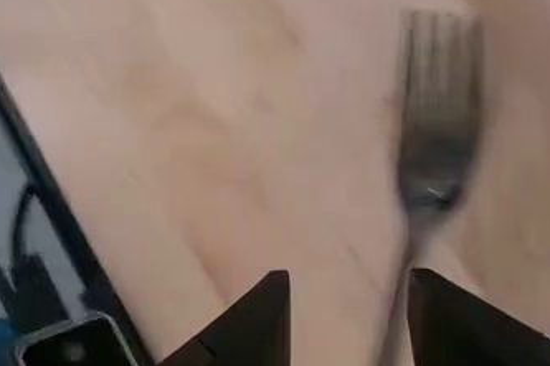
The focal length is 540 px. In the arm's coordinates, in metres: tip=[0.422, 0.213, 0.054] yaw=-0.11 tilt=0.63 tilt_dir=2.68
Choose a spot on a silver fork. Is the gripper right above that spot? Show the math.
Silver fork: pixel (440, 131)
Going straight down, the gripper lands at: (455, 231)
Offset right in the image ≈ -0.006 m
Offset up in the image ≈ 0.029 m
Image right, in the arm's axes = (cos(yaw), sin(yaw)) = (cos(-0.11), sin(-0.11)) = (0.994, -0.110)
Image up, in the arm's axes = (-sin(yaw), cos(yaw)) = (0.110, 0.994)
Move = offset right * image right + offset up * image up = -0.006 * (0.994, -0.110) + 0.029 * (0.110, 0.994) = (-0.003, 0.029) m
Goal = tip + move = (0.422, 0.213) + (-0.003, 0.029) = (0.419, 0.242) m
Distance to move = sqrt((-0.003)^2 + 0.029^2) = 0.029 m
Lined up (within 0.02 m)? 0.029 >= 0.02, so no
